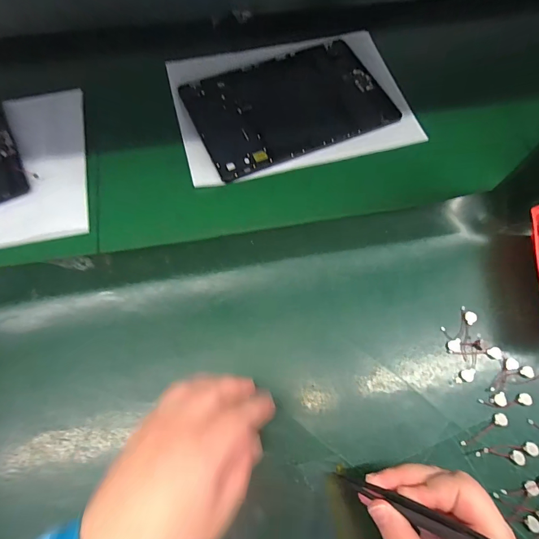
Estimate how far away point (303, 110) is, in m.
0.432
